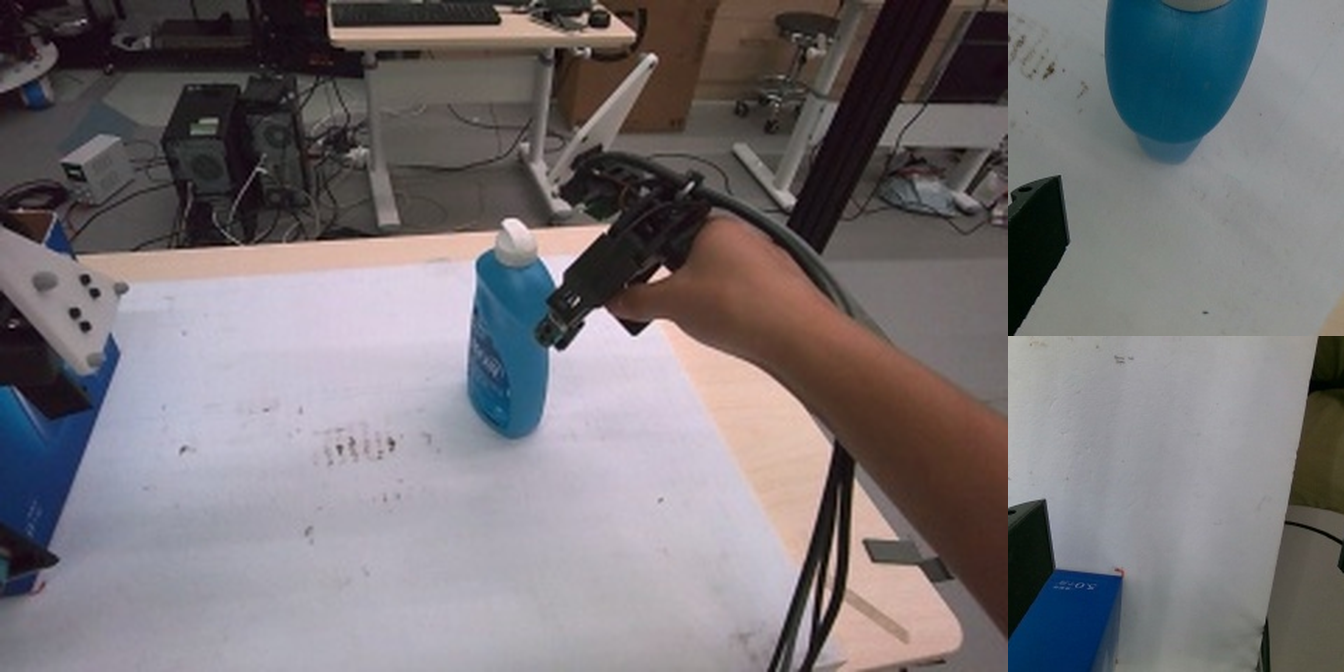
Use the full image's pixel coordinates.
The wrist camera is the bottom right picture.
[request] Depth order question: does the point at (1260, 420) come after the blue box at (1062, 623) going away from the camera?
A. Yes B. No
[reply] A
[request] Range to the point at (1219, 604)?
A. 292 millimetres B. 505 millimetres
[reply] A
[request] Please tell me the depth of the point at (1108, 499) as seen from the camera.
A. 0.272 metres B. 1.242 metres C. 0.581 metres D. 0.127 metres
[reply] A
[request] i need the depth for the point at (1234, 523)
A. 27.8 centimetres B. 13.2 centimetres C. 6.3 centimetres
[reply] A
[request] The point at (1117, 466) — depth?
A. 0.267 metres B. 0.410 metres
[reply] A
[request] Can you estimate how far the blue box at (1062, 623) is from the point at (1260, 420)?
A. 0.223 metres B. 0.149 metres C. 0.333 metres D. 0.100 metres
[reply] A
